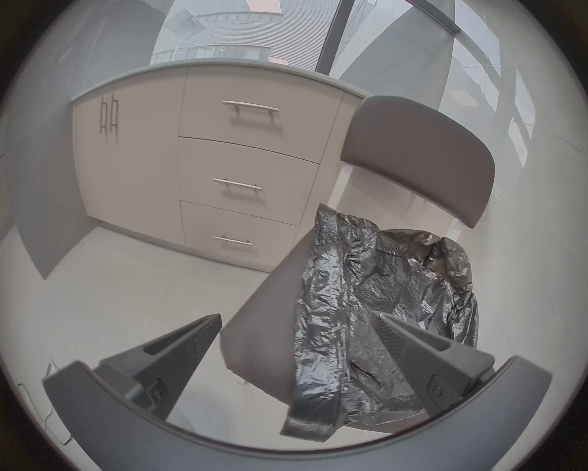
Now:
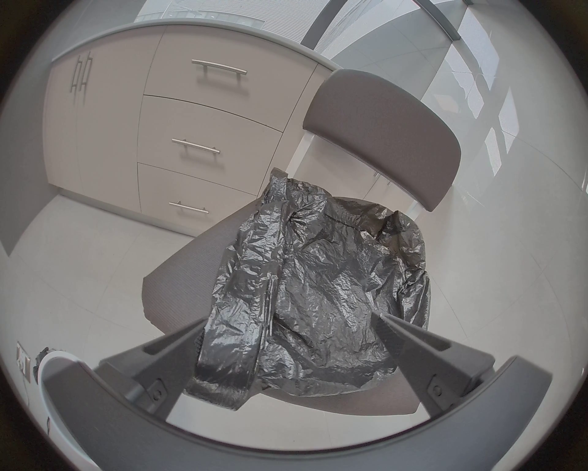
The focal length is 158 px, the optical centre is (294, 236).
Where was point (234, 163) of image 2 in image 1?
[275, 197]
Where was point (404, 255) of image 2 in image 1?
[452, 278]
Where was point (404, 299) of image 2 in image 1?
[454, 325]
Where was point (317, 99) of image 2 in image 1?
[352, 131]
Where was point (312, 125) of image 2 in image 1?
[351, 157]
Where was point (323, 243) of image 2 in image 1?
[376, 278]
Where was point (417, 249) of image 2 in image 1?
[464, 272]
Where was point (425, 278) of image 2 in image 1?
[472, 301]
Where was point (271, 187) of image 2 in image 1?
[322, 226]
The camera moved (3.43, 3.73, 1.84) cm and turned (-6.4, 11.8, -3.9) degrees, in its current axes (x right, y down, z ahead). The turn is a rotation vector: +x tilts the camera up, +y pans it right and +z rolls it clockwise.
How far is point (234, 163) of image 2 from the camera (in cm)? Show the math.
Same point in image 1: (275, 197)
Lens distortion: too large to triangulate
Depth: about 44.1 cm
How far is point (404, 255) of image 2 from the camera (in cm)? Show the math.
Same point in image 1: (452, 278)
Lens distortion: too large to triangulate
Depth: about 28.1 cm
